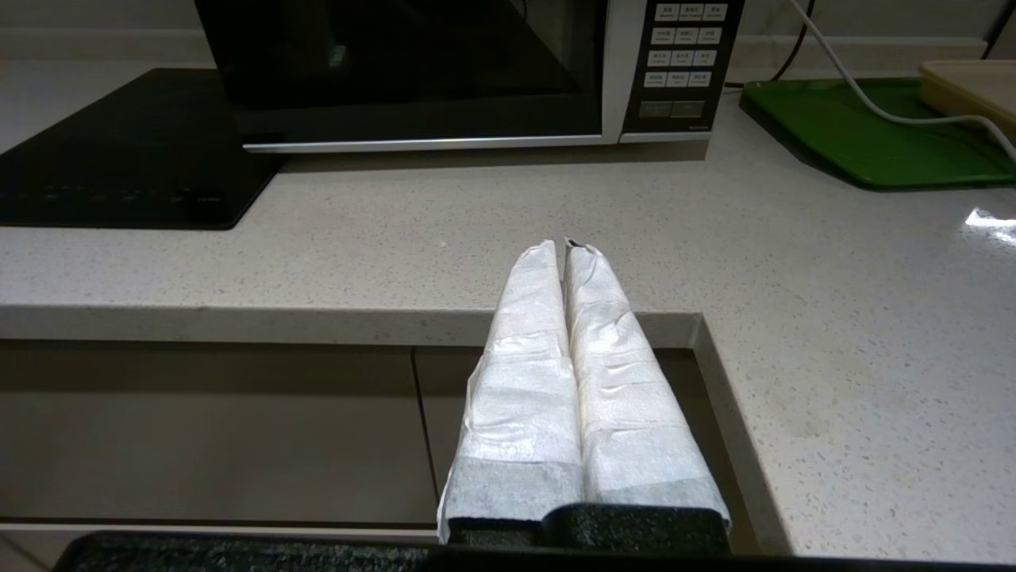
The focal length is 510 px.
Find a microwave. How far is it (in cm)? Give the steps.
Pixel: (354, 74)
Edge pixels: (221, 76), (724, 76)
Apparent size = 724 - 221 = 503 px
True size ≈ 48.6 cm
Distance from the camera = focal length × true size / apparent size = 510 × 48.6 / 503 = 49.3 cm
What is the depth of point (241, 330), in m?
0.397
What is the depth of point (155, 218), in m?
0.467
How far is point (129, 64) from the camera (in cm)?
82.9
